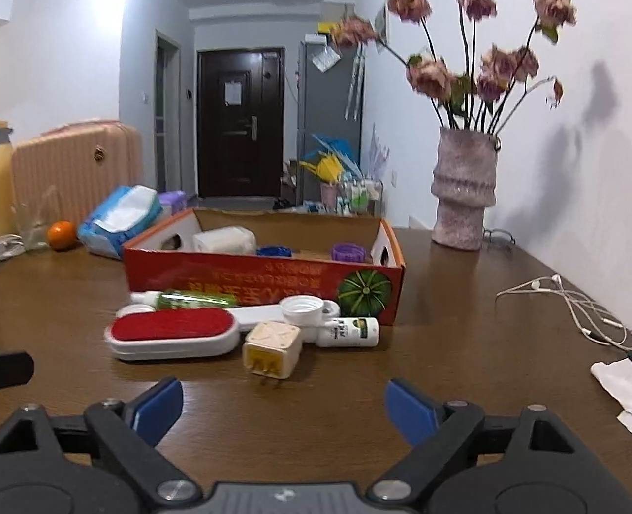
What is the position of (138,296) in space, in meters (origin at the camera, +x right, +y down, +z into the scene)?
(-0.203, 0.042, 0.383)

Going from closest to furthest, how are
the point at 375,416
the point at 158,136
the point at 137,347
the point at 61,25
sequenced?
the point at 375,416
the point at 137,347
the point at 61,25
the point at 158,136

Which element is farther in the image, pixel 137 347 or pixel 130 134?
pixel 130 134

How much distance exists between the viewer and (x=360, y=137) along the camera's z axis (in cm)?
310.6

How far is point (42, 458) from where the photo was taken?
1.83 inches

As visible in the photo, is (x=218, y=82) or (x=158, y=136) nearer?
(x=158, y=136)

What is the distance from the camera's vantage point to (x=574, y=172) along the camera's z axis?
0.576m

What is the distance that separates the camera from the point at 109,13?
2.160m

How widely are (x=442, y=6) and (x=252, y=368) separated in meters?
1.521

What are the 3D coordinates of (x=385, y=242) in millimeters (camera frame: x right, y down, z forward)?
(99, -21, 517)

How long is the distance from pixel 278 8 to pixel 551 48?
4391mm

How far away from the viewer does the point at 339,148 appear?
276.0cm

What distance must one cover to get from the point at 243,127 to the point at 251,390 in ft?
15.875

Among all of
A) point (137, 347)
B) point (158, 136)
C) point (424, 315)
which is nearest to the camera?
point (137, 347)

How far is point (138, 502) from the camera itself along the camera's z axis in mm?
43

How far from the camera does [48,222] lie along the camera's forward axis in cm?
62.1

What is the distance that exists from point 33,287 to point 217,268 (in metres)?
0.328

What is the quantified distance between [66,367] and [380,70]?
2.579 metres

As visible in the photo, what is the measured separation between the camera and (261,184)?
4.928 metres

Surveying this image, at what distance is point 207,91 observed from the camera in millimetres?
4454

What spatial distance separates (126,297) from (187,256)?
0.121m

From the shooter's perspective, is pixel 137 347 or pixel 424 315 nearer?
pixel 137 347

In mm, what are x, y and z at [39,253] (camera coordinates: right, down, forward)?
(-554, -24, 587)
